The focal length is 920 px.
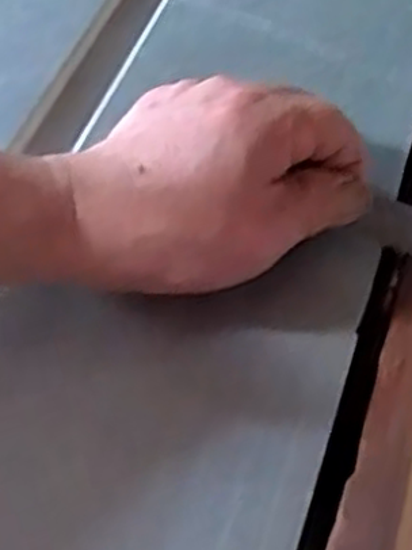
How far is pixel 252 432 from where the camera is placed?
13.39 inches

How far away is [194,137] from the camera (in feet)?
1.071

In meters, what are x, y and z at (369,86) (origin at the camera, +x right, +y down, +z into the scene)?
(0.079, -0.091, 0.436)

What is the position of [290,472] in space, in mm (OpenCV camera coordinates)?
(30, 68, 335)

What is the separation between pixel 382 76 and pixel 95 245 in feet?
0.623

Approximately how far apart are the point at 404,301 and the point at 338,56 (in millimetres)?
142

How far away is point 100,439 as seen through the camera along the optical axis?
0.338m

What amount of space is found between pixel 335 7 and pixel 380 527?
261mm

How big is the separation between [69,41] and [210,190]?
0.162m

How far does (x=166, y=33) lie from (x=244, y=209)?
0.157 m

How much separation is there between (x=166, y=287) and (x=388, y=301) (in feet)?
0.298

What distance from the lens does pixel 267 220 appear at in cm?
33.3

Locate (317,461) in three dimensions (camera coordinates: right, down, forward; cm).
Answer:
(4.0, 6.5, 33.8)

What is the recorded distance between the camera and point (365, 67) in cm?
44.1

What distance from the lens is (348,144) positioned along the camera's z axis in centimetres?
35.9

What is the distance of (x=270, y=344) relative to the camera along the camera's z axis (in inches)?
14.02

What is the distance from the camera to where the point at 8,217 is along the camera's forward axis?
1.025 ft

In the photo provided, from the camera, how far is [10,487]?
0.330m
